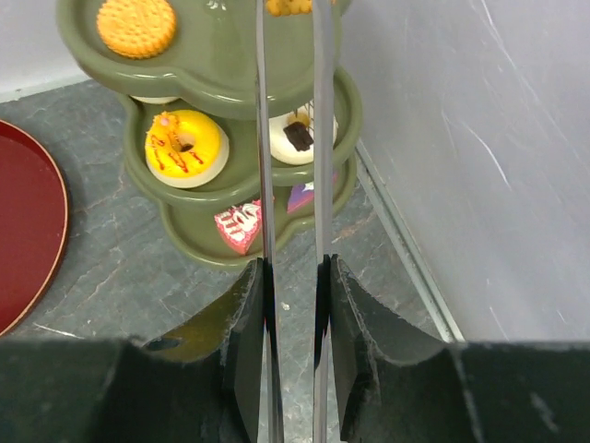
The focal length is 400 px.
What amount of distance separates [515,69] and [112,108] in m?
0.460

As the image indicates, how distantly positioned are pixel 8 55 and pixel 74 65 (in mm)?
70

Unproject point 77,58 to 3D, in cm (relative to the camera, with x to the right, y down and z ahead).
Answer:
(-13.1, -9.8, 24.2)

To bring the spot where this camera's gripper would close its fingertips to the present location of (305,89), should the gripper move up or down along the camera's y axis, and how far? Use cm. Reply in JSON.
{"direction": "up", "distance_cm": 9.7}

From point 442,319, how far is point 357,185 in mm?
190

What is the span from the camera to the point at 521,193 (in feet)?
1.064

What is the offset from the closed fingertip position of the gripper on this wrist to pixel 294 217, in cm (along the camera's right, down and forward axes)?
(-0.2, -2.2, 32.1)

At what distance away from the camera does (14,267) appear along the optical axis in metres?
0.434

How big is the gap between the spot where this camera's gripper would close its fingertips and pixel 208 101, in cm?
13.6

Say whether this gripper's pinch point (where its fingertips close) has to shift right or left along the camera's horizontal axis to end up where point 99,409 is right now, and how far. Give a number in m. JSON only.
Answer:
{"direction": "left", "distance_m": 0.017}

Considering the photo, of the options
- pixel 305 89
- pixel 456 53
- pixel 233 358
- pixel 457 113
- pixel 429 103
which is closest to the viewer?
pixel 233 358

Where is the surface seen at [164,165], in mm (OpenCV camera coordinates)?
(-104, -45, 321)

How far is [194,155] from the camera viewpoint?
12.64 inches

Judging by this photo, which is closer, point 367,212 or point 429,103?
point 429,103

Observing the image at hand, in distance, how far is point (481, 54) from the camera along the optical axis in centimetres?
31.4

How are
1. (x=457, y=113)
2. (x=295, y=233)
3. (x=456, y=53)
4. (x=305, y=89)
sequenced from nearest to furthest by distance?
(x=305, y=89) → (x=456, y=53) → (x=457, y=113) → (x=295, y=233)

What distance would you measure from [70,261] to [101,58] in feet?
0.927

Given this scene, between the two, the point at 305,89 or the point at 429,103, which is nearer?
the point at 305,89

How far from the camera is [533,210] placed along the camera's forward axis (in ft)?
1.044

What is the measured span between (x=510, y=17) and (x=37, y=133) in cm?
52.1

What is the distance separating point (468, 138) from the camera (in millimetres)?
363

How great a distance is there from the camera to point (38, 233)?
44.8 centimetres

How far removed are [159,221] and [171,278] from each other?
0.228 feet

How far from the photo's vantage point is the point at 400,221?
1.632ft

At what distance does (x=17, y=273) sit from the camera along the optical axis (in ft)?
1.415

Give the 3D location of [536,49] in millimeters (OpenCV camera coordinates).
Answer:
(165, -118, 268)

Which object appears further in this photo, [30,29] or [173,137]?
[30,29]
